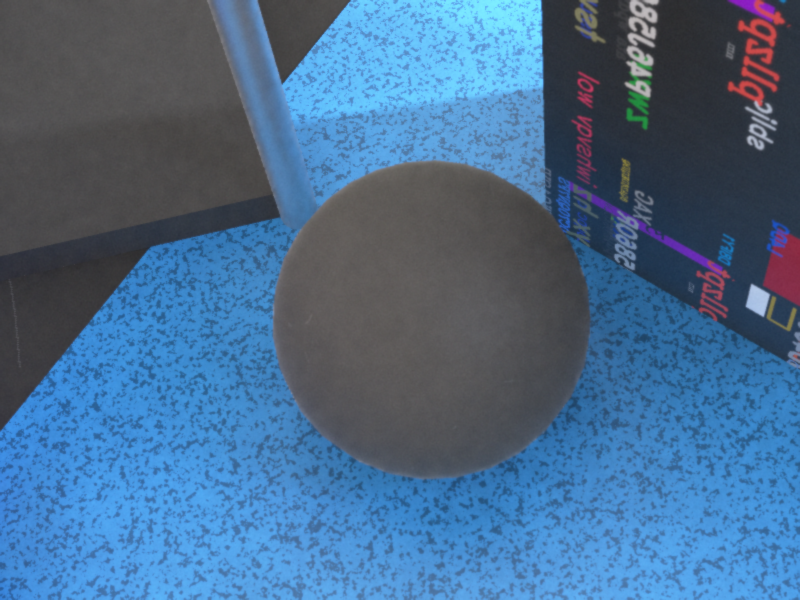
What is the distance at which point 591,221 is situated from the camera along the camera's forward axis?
0.33 metres

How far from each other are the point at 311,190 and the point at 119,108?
0.06 metres

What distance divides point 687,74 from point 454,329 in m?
0.06

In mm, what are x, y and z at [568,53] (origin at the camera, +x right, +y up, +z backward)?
(33, 49, -282)

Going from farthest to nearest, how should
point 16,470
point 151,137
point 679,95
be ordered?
point 151,137
point 16,470
point 679,95

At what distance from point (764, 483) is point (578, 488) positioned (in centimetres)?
4.0

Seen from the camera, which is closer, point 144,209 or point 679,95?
point 679,95

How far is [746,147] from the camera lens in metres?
0.27

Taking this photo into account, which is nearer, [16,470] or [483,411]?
[483,411]

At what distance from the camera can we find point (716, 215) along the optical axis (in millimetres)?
294

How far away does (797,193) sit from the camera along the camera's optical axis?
0.27m

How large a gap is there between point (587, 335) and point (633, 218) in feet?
0.13

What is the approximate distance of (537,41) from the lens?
1.227 ft

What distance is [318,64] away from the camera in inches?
14.87

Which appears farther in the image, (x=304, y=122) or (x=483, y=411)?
(x=304, y=122)

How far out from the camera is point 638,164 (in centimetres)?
29.8

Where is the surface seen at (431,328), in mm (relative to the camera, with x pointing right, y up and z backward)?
(6, -5, -268)

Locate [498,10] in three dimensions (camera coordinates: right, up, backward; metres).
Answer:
(0.026, 0.077, -0.380)

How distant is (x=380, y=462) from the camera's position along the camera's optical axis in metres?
0.29

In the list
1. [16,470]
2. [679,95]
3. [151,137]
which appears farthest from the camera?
[151,137]

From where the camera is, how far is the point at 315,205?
1.156ft

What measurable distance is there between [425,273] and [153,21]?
14.5 cm

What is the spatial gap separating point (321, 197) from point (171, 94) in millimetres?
47
